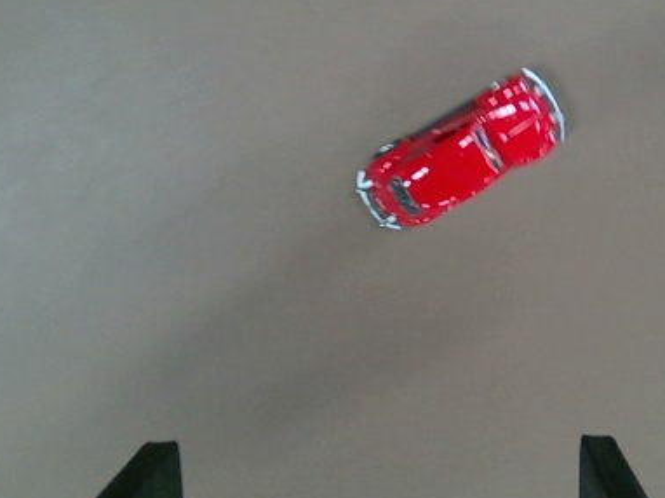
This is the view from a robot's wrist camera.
the car depth from viewpoint - 0.345 m
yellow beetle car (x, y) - not in the image
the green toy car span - not in view
